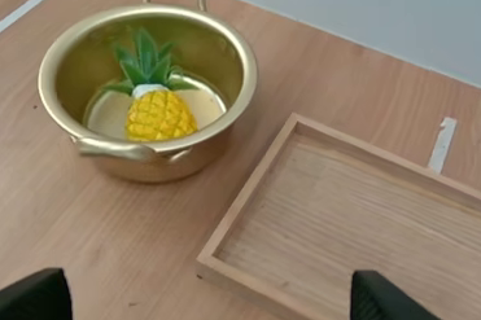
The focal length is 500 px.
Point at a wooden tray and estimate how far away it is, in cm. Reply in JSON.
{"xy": [329, 206], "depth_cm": 39.8}
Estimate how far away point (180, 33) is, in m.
0.45
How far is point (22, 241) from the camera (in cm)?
36.9
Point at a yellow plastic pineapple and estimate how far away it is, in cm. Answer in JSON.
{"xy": [158, 115], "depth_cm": 37.6}
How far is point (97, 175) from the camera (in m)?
0.41
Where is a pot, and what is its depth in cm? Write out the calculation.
Location: (214, 55)
Edges: (99, 13), (209, 161)
Size in pixels = sqrt((209 - 99)^2 + (161 - 13)^2) = 184 px
True size ≈ 15.9 cm
Distance from the camera = focal length * true size / size in pixels = 500 * 15.9 / 184 = 43.2 cm
